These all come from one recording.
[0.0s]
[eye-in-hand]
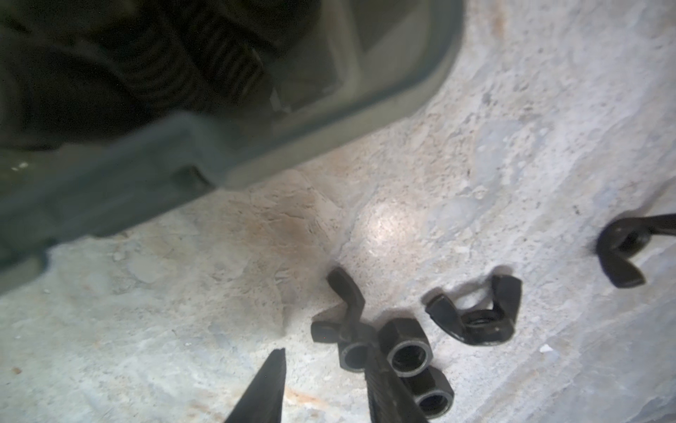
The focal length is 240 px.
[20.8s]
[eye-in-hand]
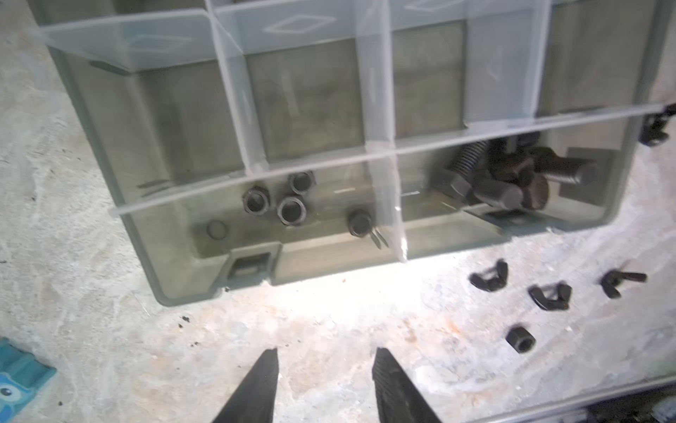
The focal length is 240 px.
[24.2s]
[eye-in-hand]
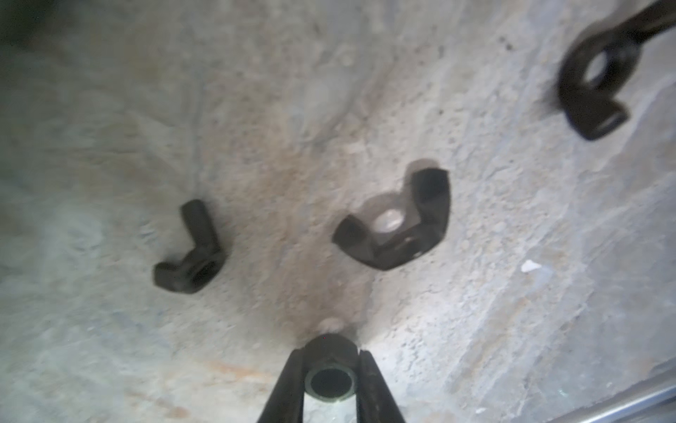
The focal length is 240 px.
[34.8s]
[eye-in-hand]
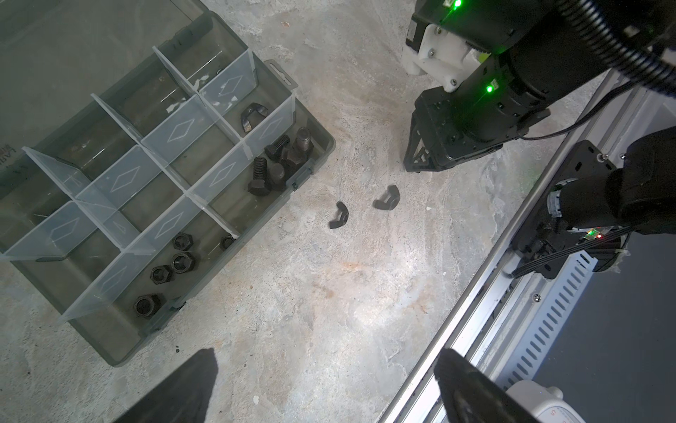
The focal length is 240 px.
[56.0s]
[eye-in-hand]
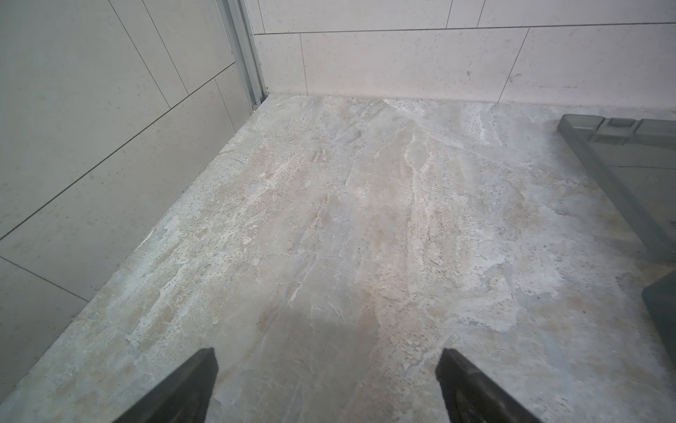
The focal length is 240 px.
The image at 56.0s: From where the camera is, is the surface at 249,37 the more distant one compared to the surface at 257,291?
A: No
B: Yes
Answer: B
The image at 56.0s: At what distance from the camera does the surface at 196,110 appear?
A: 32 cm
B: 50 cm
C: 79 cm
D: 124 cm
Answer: A
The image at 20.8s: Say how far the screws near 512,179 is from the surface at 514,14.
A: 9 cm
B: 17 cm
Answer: A
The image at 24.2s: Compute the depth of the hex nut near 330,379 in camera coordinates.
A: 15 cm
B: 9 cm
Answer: B
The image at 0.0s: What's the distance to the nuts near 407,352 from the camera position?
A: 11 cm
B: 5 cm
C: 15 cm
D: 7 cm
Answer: A
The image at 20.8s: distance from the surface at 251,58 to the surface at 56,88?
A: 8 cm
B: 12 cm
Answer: B
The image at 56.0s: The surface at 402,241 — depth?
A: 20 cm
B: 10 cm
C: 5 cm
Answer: A
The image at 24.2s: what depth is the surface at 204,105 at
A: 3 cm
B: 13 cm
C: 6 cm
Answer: C
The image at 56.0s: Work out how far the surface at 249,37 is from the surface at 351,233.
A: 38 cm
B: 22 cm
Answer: A
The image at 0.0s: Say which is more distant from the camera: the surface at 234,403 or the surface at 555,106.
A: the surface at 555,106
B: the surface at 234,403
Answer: B
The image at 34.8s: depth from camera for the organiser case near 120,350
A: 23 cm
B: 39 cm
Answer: A
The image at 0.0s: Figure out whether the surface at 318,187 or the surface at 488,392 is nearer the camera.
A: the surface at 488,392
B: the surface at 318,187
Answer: B
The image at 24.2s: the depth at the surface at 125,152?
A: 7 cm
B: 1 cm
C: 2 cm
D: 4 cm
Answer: A
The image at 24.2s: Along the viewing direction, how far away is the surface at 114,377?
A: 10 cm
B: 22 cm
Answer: A
